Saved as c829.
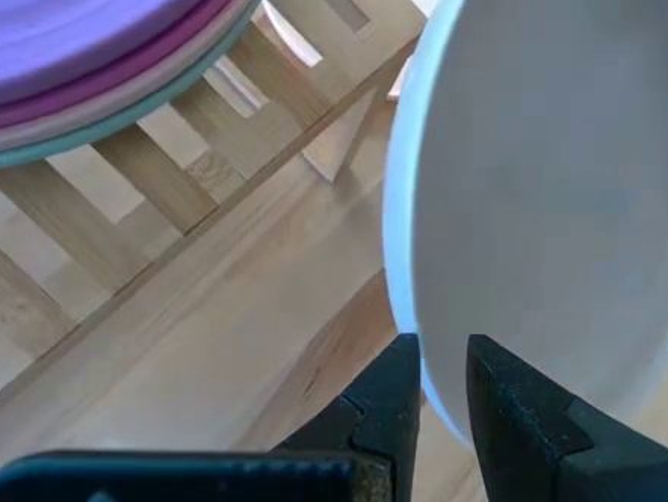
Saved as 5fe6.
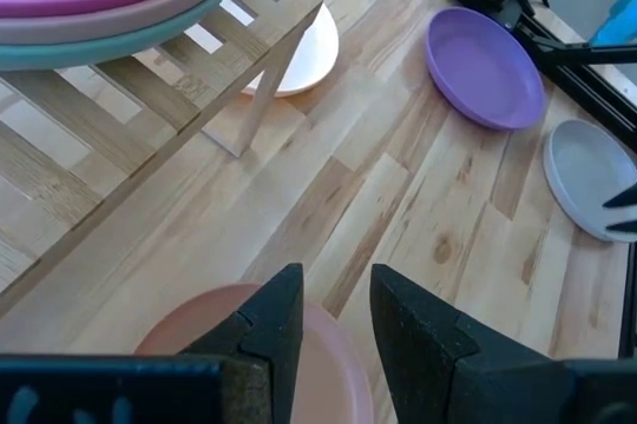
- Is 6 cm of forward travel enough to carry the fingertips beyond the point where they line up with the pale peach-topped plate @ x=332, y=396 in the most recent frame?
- no
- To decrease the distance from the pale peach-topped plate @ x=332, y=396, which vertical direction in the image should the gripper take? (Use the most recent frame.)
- down
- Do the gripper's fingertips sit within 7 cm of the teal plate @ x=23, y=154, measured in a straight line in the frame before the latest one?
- no
